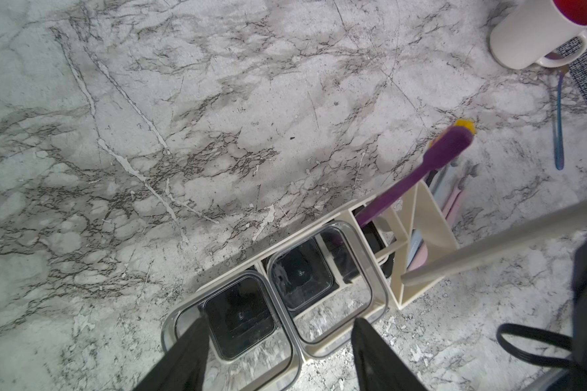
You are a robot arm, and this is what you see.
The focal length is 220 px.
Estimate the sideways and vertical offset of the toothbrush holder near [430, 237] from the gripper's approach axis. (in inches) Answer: In the gripper frame, pointing the fingers straight at the toothbrush holder near [430, 237] calls for a shift of 5.4 in right and 1.0 in down.
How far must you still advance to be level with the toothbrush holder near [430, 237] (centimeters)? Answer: That'd be 10.0 cm.
